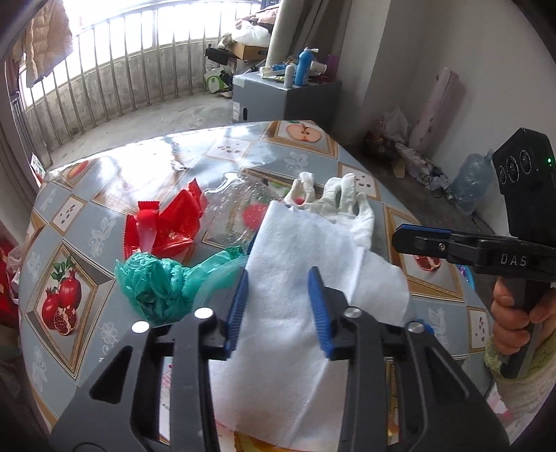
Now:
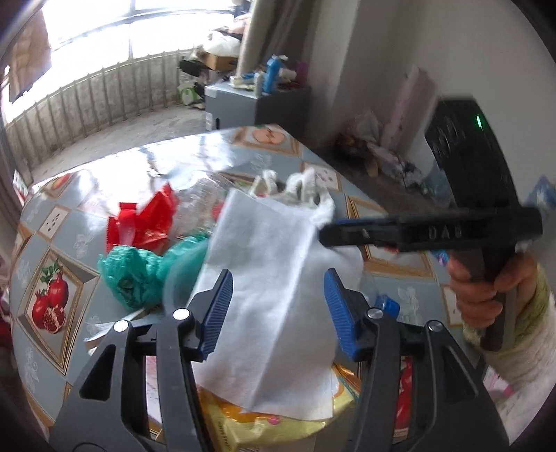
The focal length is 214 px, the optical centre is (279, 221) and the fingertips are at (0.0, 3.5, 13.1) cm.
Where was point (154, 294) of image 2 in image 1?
[178, 311]
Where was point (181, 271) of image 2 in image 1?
[211, 290]
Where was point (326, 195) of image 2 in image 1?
[365, 204]
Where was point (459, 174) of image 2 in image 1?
[523, 204]
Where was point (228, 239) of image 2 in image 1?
[267, 257]
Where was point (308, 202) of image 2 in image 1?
[347, 211]
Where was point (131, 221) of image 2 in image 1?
[152, 222]
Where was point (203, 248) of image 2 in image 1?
[238, 266]
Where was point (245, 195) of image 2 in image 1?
[286, 207]
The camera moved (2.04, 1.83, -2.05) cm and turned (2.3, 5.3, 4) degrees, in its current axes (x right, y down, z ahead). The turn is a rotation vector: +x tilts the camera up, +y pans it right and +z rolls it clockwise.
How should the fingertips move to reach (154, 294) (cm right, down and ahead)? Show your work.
In image 1: (178, 311)
Lens distortion: large, but it mostly cancels out here
With the camera's turn undone = (178, 311) rotated by (-2.3, -5.3, -4) degrees = (158, 334)
Shift in y = 334 - 294 = 40 px
Pixels from centre = 334 - 221 = 113 px
Depth = (focal length * move down - pixels from centre * move ahead) / shift = (214 * 1.83 - 113 * (-2.05)) / 40 = (391.62 - (-231.65)) / 40 = 623.27 / 40 = 15.6 cm
Right of the camera ~ -10.9 cm
Down from the camera ~ 6.3 cm
From the fingertips = (right, down, depth) - fingertips = (-10.9, 6.3, 15.6) - (0.0, 3.5, 13.1) = (-10.9, 2.8, 2.5) cm
Between the fingers? no
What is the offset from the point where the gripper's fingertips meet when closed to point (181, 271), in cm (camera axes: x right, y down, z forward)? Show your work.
In image 1: (211, 290)
Lens distortion: small
With the camera's turn undone = (211, 290) rotated by (-2.3, -5.3, -4) degrees = (193, 308)
Shift in y = 308 - 271 = 37 px
Pixels from centre = 308 - 221 = 87 px
Depth = (focal length * move down - pixels from centre * move ahead) / shift = (214 * 1.83 - 87 * (-2.05)) / 37 = (391.62 - (-178.35)) / 37 = 569.97 / 37 = 15.4 cm
Right of the camera ~ -7.8 cm
Down from the camera ~ 3.9 cm
From the fingertips = (right, down, depth) - fingertips = (-7.8, 3.9, 15.4) - (0.0, 3.5, 13.1) = (-7.8, 0.4, 2.3) cm
Between the fingers? no
